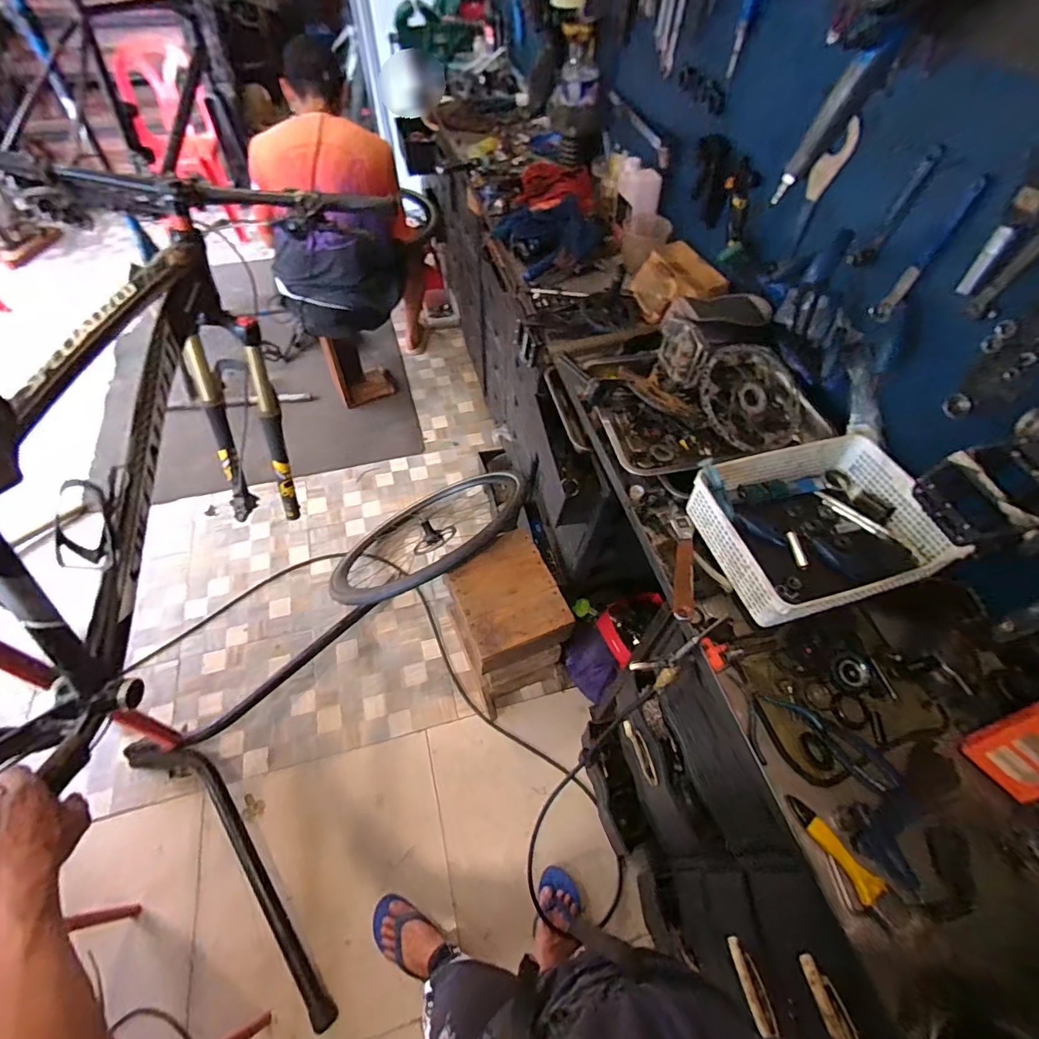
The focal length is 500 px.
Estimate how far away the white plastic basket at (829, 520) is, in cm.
77.1
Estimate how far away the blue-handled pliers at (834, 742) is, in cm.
65.3
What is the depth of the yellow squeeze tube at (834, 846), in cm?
57.7
